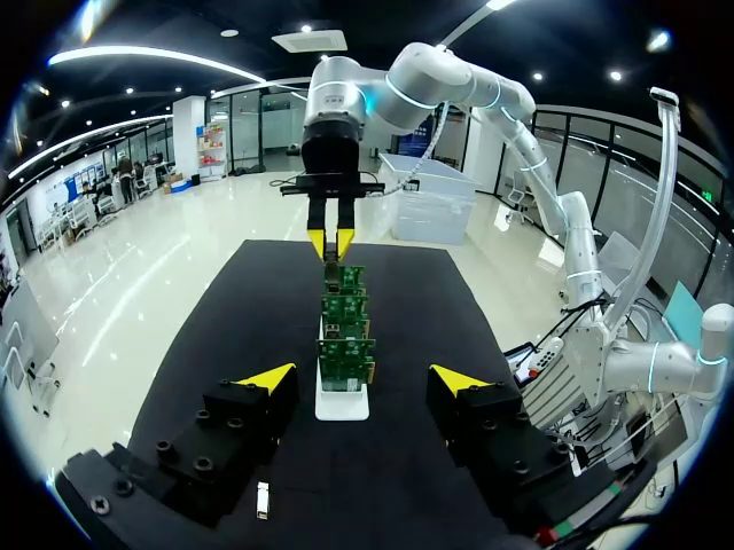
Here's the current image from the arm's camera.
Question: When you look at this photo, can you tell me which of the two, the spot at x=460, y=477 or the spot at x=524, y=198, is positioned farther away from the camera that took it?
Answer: The spot at x=524, y=198.

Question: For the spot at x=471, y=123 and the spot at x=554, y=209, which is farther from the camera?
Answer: The spot at x=471, y=123.

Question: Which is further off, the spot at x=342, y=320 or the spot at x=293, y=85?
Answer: The spot at x=293, y=85.

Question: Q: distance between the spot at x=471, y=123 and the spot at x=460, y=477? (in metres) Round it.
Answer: 6.1 meters.

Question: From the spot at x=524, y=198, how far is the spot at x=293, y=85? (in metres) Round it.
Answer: 5.7 meters.

